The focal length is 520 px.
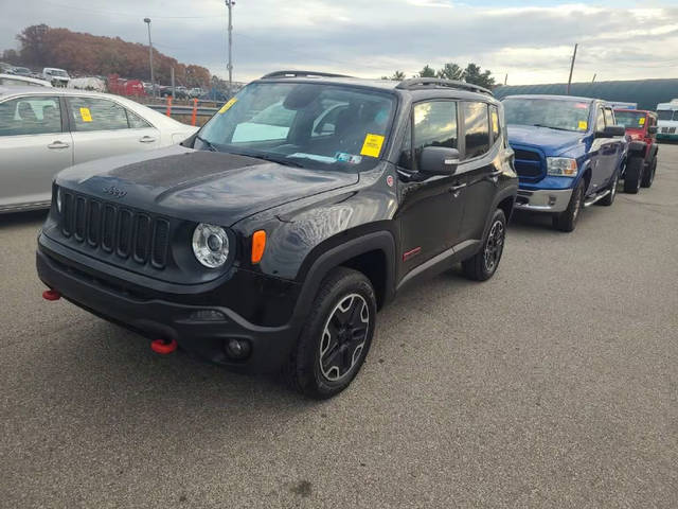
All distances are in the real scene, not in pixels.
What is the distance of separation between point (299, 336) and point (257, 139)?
5.44ft

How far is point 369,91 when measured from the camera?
3.60 meters

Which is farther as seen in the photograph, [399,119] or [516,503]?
[399,119]

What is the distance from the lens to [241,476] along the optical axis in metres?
2.43

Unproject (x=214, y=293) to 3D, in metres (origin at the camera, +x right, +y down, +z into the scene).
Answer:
(-0.57, 0.18, 2.39)

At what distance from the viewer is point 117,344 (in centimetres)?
348

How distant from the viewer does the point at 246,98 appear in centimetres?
408

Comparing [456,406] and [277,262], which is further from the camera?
[456,406]

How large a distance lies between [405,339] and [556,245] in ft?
13.6

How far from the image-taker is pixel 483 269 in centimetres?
523

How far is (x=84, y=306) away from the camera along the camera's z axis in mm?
2762

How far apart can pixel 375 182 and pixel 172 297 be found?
1368 millimetres

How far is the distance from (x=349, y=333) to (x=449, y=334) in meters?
1.30

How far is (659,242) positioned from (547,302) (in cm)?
398

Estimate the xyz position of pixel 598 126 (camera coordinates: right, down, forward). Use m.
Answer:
(4.20, -2.07, 8.49)

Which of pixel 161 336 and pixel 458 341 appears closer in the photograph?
pixel 161 336

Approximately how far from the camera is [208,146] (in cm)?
376

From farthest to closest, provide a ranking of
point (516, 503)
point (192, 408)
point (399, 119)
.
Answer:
1. point (399, 119)
2. point (192, 408)
3. point (516, 503)

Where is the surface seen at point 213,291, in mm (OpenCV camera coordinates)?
(-574, 167, 2393)

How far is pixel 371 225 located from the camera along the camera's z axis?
302 cm

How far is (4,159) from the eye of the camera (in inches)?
221

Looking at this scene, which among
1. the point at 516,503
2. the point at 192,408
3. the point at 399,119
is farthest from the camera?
the point at 399,119

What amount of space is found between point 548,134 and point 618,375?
537 centimetres
